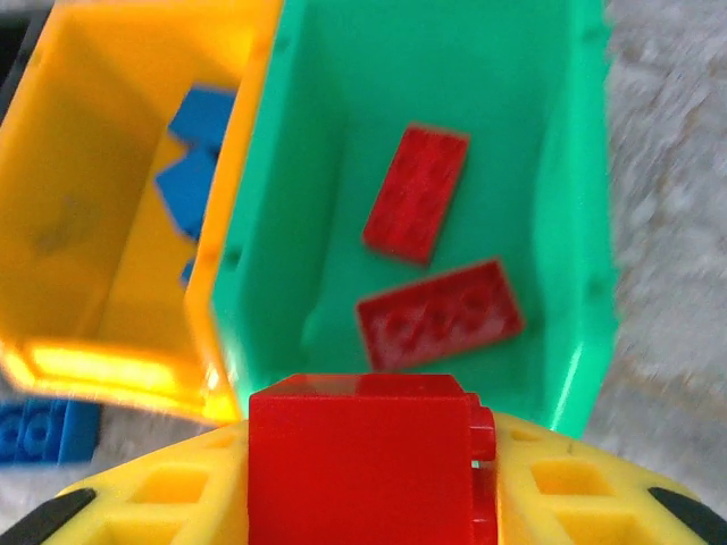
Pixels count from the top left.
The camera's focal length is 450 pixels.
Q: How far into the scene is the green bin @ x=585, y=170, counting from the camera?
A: ~5.3 inches.
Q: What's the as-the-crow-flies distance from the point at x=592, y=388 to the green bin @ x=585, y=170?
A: ~2.5 inches.
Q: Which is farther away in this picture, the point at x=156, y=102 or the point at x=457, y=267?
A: The point at x=156, y=102.
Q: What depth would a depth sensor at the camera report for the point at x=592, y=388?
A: ~5.0 inches.
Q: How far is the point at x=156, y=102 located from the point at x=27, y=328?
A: ~5.6 inches.
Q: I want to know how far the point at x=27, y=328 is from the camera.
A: ~7.9 inches.
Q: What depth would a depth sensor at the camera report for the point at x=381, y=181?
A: ~9.1 inches.
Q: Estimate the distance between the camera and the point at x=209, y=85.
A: ~9.3 inches.
